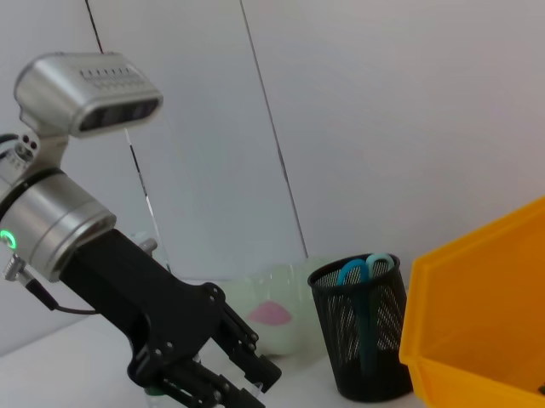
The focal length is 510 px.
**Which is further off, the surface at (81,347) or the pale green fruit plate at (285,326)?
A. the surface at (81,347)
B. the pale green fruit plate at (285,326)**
A

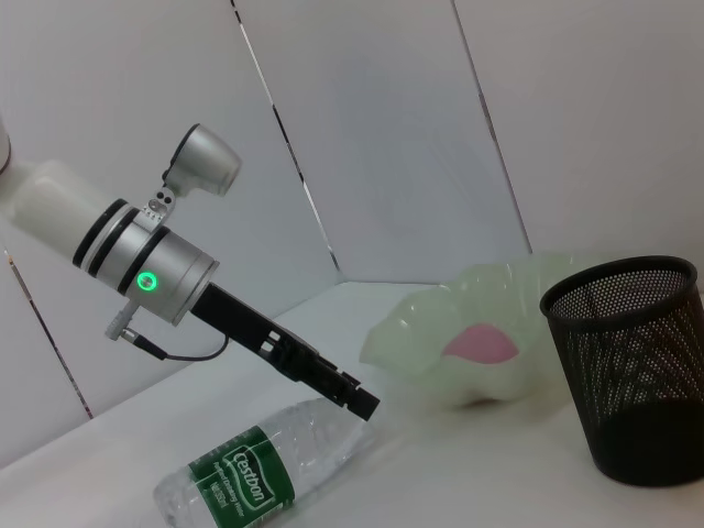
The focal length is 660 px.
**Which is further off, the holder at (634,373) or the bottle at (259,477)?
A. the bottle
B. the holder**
A

